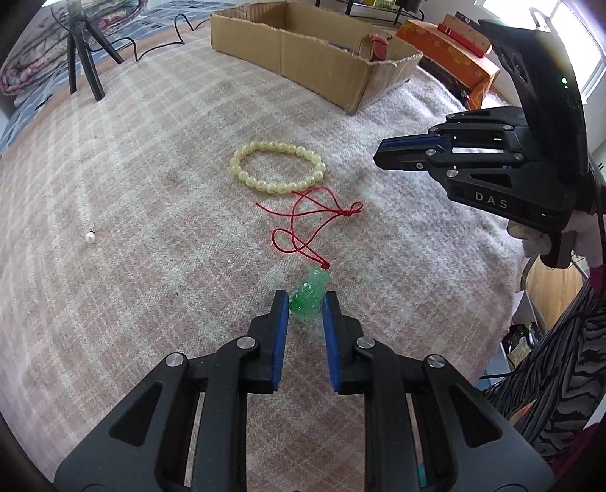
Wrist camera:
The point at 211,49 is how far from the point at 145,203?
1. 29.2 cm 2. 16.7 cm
1
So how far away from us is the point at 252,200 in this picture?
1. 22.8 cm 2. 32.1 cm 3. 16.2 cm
3
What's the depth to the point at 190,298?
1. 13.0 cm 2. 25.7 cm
1
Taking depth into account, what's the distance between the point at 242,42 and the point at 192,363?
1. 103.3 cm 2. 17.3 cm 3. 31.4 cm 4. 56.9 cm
3
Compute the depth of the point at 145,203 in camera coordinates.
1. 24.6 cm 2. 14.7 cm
2
